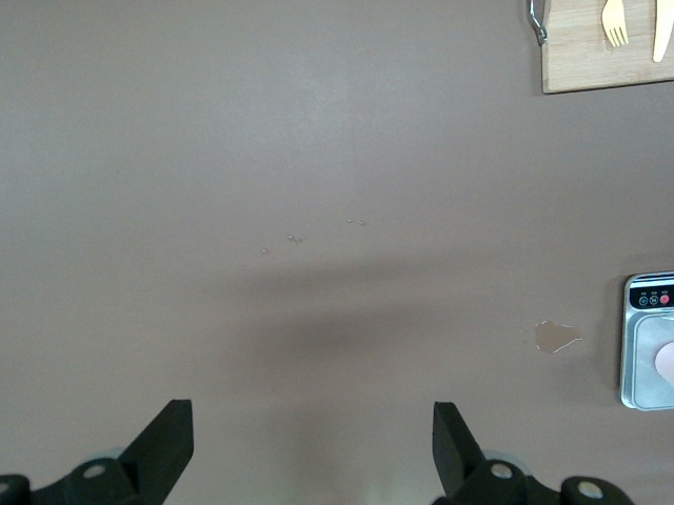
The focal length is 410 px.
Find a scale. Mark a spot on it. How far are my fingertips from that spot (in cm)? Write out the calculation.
Where the fingertips would meet: pixel (314, 411), depth ≈ 16.4 cm
Scale: pixel (647, 370), depth ≈ 56.4 cm
Ahead = object depth − fingertip depth = 56.4 − 16.4 = 40.0 cm
Right of the fingertips ≈ 43.8 cm
Down from the fingertips ≈ 9.6 cm
Total distance = √(ahead² + right² + down²) = √(40.0² + 43.8² + 9.6²) = 60.1 cm
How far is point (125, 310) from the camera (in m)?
0.58
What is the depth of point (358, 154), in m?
0.54
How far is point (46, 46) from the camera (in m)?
0.51
